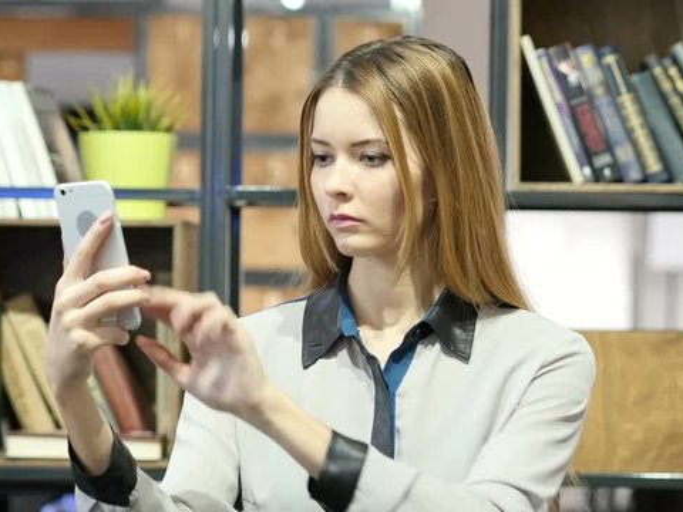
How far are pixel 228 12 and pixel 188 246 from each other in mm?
448

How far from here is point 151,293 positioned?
48.4 inches

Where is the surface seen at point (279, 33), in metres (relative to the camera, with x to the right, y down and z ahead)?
(-0.25, -0.91, 5.58)

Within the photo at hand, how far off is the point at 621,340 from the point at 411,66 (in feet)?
3.39

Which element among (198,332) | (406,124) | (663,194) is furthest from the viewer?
(663,194)

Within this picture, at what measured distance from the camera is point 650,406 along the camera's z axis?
2459 mm

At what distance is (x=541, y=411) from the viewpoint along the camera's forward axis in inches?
60.9

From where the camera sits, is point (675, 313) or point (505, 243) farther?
point (675, 313)

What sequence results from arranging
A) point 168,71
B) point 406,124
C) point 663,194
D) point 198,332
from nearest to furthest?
point 198,332, point 406,124, point 663,194, point 168,71

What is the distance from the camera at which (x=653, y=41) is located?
2.71 m

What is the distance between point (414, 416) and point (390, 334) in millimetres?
118

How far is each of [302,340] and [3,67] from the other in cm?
441

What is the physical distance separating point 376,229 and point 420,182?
0.27 ft

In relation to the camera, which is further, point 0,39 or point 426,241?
point 0,39

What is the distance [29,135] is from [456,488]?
1.46m

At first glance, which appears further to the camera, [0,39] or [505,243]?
[0,39]

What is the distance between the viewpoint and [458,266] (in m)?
1.65

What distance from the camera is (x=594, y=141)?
8.12 feet

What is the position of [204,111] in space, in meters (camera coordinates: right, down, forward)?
(-0.25, -0.27, 2.52)

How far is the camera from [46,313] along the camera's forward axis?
9.17 ft

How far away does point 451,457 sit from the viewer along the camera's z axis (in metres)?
1.58

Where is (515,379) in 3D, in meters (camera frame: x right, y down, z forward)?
(0.20, 0.14, 1.59)

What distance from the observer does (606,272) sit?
18.0 ft
